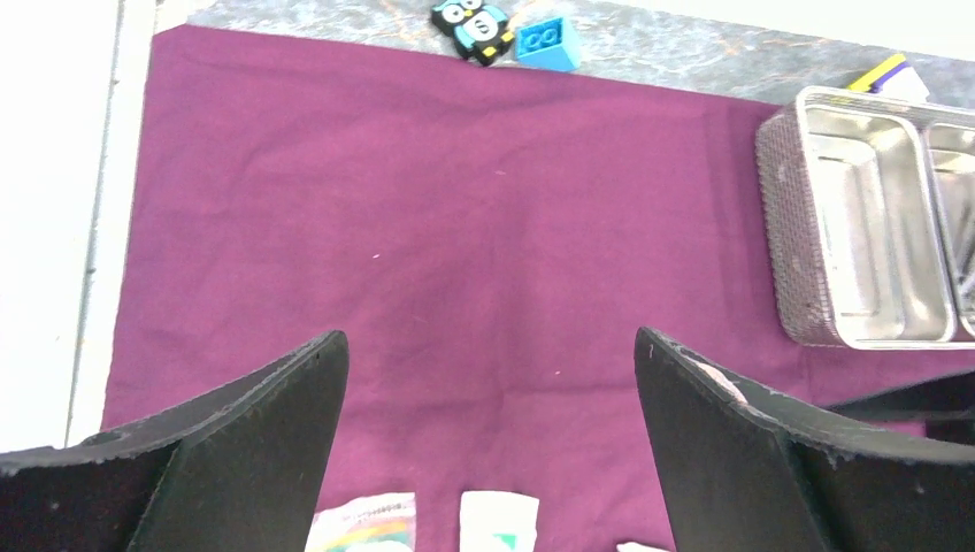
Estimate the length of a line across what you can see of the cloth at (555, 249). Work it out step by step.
Physical size ≈ 38.1 cm
Edge pixels: (523, 492), (579, 76)
Size in pixels = √((579 - 523)² + (492 - 76)²) = 420 px
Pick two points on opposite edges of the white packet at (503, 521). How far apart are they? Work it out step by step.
Physical size ≈ 5.8 cm
Edge pixels: (460, 521), (535, 521)
Size in pixels = 535 - 460 = 75 px
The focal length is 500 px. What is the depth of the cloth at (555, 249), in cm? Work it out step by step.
Depth = focal length · physical size / size in pixels = 500 · 38.1 / 420 = 45.4 cm
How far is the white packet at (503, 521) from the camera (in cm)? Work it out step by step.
Depth = focal length · physical size / size in pixels = 500 · 5.8 / 75 = 38.7 cm
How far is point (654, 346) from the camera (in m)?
0.13
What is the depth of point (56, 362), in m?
0.36
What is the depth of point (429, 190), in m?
0.42
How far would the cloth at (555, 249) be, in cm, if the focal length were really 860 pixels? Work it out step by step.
Depth = focal length · physical size / size in pixels = 860 · 38.1 / 420 = 78.0 cm
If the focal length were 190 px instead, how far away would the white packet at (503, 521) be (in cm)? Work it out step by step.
Depth = focal length · physical size / size in pixels = 190 · 5.8 / 75 = 14.7 cm
